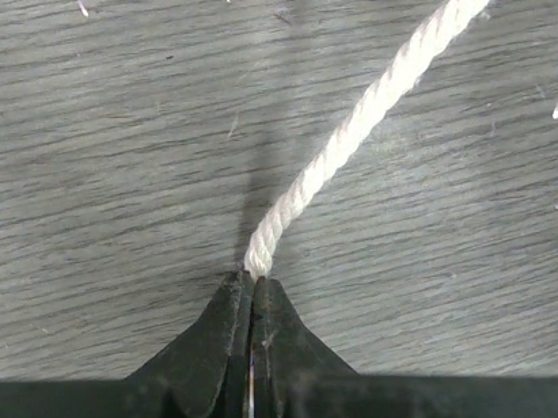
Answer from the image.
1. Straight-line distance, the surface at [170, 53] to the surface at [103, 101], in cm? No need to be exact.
2
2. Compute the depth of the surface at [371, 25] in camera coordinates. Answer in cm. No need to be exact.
15
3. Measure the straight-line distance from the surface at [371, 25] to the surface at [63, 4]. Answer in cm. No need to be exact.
8
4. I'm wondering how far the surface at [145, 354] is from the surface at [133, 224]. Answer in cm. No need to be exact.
3
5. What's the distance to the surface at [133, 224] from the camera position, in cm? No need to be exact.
15
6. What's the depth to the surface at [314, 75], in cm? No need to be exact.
15
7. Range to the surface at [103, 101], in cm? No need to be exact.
14
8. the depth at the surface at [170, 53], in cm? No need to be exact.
14
